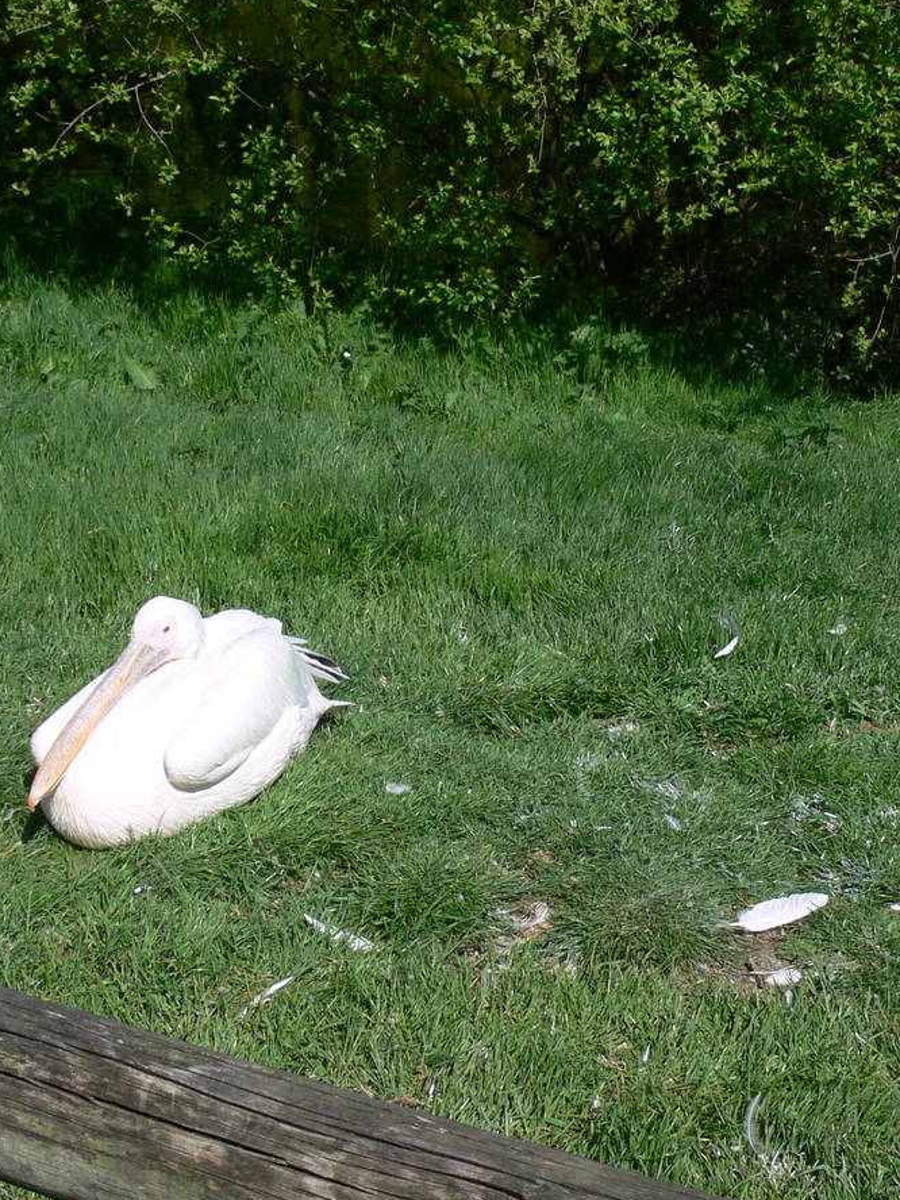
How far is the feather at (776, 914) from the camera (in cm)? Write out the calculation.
Edges: (736, 927), (829, 895)
True size ≈ 16.0 cm
Size in pixels = √((829 − 736)² + (927 − 895)²) = 98 px
Focal length ≈ 2180 px
Distance = focal length × true size ÷ size in pixels = 2180 × 16.0 ÷ 98 = 355.9 cm
